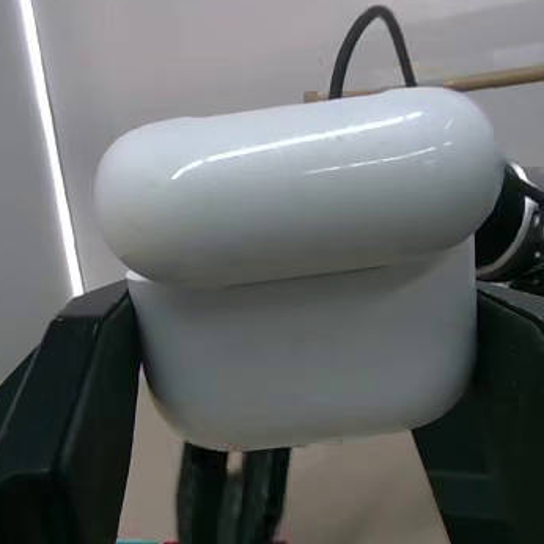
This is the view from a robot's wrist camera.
> Would a ruler show the glossy white earbud case as wider than 2.3 centimeters? Reply YES or NO.
YES.
> Estimate depth: the glossy white earbud case. Round it. Reply in plain English.
The estimated depth of the glossy white earbud case from the camera is 9 centimeters.
